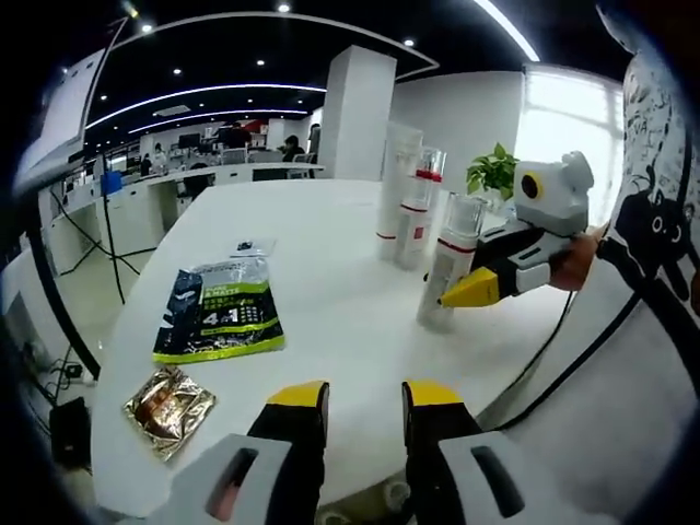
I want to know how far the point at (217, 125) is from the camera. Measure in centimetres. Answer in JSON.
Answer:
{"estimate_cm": 383.3}
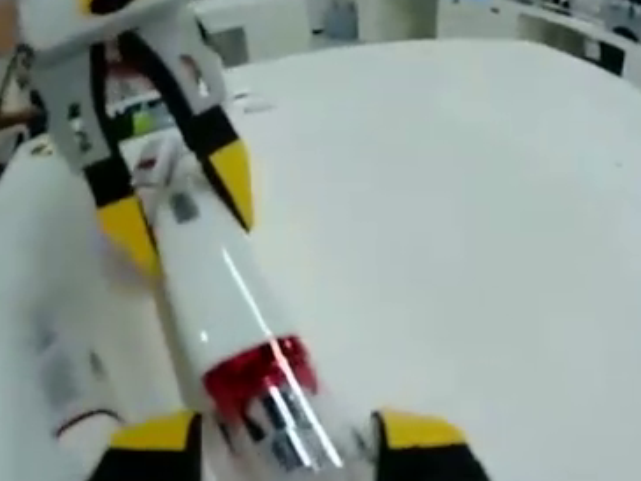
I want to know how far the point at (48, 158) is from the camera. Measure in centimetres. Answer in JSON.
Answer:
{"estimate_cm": 34.2}
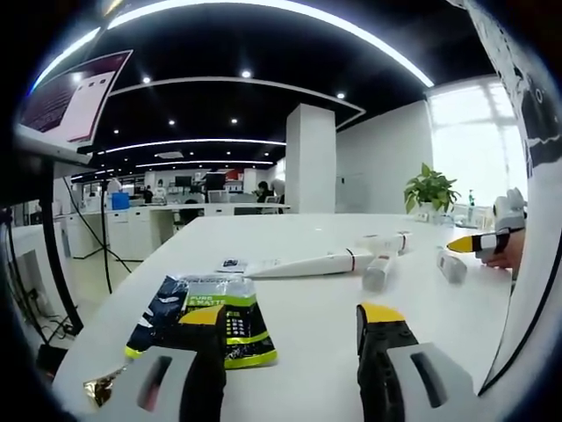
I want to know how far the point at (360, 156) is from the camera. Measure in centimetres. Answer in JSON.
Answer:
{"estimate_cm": 331.0}
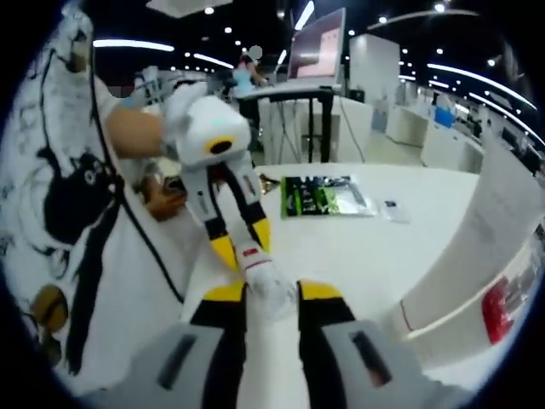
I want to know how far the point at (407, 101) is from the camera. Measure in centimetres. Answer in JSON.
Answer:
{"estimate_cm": 237.0}
